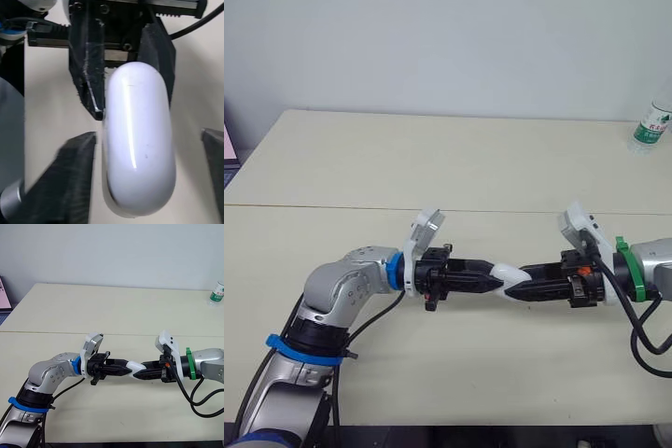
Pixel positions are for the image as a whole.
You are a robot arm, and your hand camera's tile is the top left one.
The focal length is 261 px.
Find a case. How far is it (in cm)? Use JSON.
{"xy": [139, 138], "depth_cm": 7.7}
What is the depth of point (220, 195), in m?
0.08
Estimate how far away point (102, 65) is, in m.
0.11
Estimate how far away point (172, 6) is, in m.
0.15
